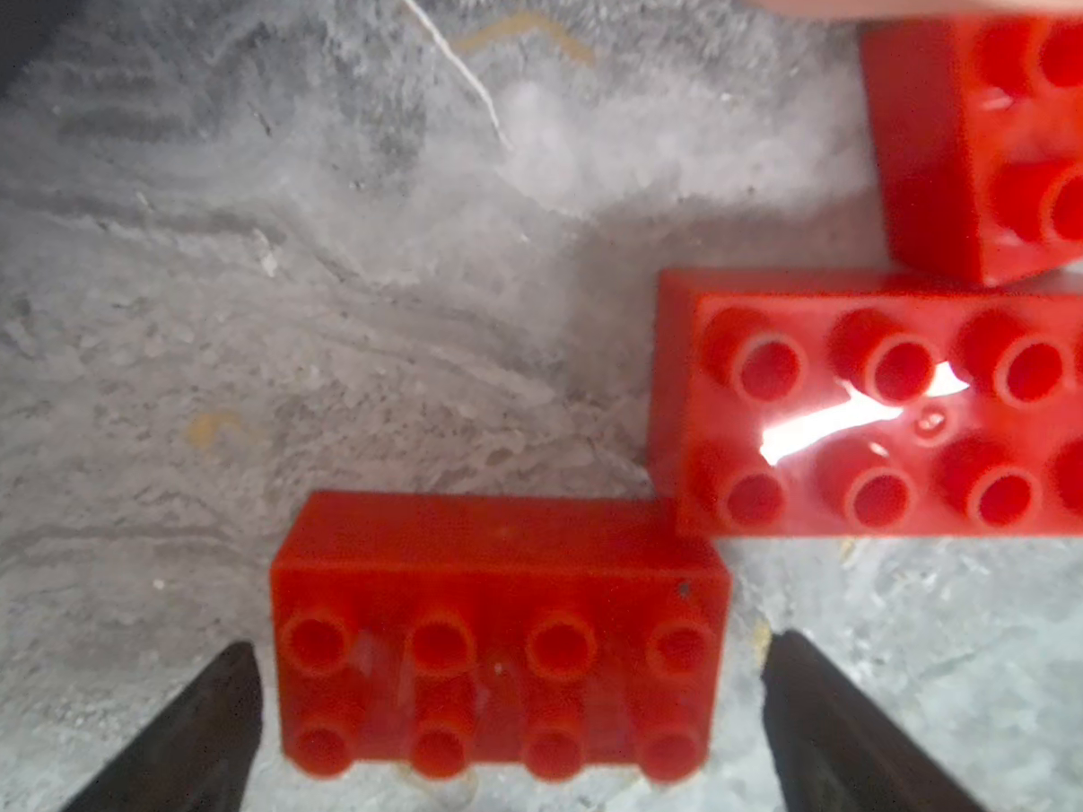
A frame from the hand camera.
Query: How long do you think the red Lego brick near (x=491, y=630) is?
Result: 59 millimetres or so.
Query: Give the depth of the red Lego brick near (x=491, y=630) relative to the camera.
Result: About 83 millimetres from the camera.
